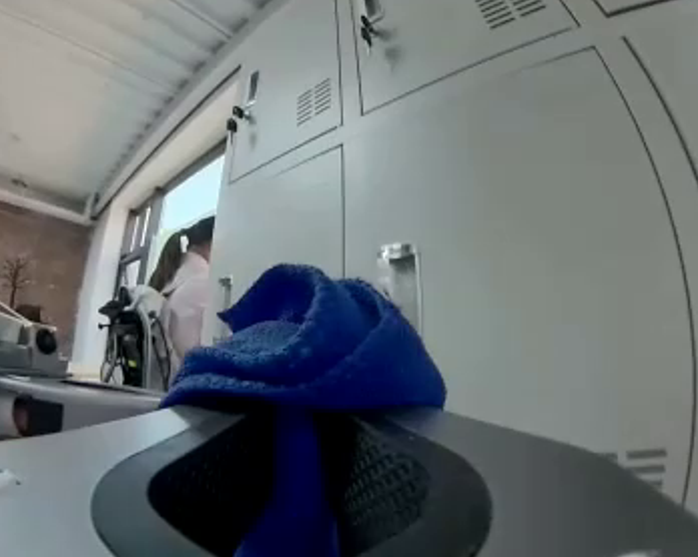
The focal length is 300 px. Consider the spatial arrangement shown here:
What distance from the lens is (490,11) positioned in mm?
256

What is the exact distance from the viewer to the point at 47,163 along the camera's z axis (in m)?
2.248

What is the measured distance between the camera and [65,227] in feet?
9.880

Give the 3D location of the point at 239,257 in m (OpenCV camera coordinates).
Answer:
(-0.168, -0.030, 0.445)

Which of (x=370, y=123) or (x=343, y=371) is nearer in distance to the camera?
(x=343, y=371)

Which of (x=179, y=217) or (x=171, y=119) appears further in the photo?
(x=179, y=217)

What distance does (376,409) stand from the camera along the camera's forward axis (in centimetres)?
9.2

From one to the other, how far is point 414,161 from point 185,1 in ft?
6.288

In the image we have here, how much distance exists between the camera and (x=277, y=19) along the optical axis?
1.732 ft

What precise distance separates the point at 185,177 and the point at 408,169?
2781 millimetres

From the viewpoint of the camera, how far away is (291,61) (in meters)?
0.457

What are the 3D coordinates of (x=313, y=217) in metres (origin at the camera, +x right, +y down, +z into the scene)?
(-0.043, -0.075, 0.368)

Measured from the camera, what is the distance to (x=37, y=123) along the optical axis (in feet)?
5.457

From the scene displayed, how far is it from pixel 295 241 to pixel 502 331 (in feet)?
0.834

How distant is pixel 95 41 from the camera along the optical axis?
1.170 m

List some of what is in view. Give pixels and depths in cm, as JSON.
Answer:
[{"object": "blue cloth", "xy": [301, 369], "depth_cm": 8.3}]

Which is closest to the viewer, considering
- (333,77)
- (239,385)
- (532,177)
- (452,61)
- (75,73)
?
(239,385)

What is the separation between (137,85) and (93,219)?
2673 mm
